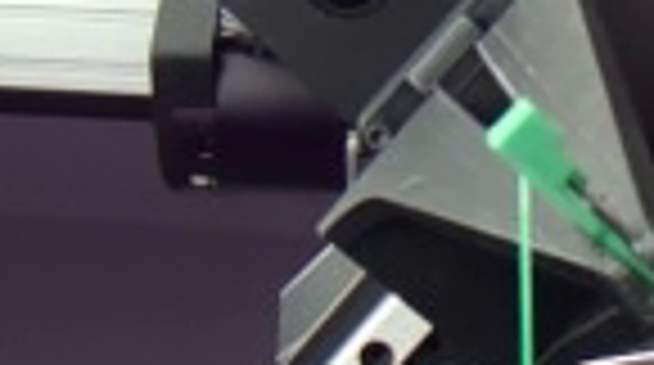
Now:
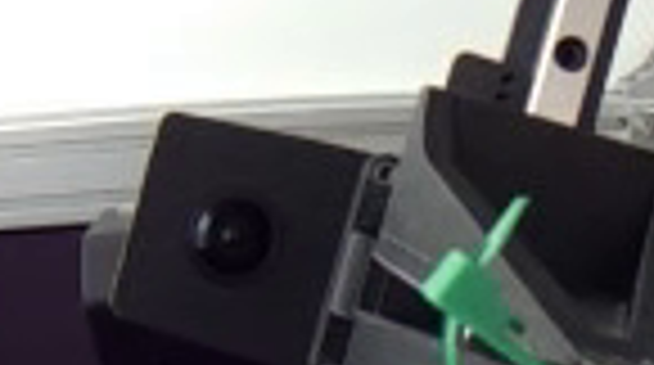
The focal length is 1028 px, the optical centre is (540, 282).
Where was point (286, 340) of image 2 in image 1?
moved
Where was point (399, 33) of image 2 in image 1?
out of view
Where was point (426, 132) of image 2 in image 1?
out of view
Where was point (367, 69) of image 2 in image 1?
out of view
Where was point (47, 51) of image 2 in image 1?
out of view
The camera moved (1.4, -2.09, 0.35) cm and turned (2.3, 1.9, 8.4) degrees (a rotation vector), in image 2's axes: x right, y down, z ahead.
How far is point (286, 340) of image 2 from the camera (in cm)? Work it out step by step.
In image 1: it moved, so can't triangulate
Depth by eye ≈ 20.3 cm
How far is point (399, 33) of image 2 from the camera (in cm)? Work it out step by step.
In image 1: out of view, so can't triangulate
Depth by eye ≈ 76.3 cm
